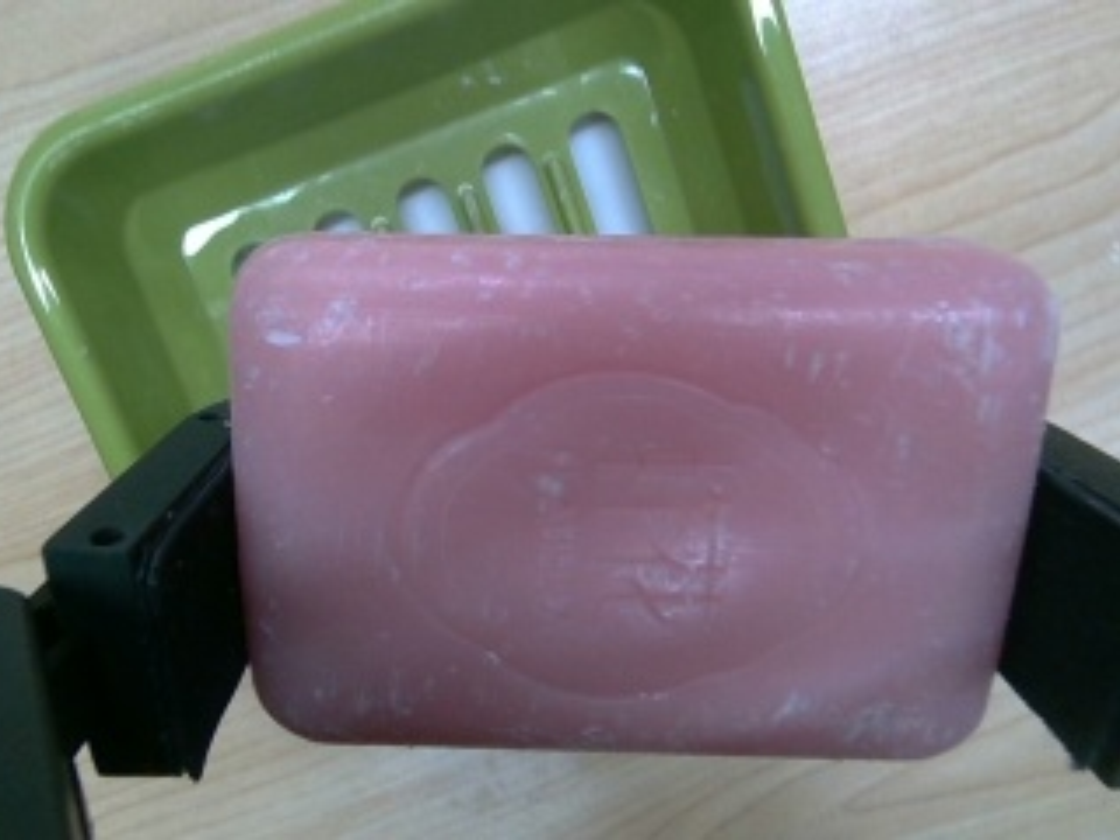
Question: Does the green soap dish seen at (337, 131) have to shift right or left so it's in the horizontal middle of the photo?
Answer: right

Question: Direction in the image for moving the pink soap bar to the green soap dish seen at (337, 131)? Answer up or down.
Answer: up

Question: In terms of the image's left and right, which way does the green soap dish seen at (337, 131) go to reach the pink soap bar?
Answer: right

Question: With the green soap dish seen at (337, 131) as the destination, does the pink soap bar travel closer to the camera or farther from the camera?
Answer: farther

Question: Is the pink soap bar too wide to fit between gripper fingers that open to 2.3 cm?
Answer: Yes

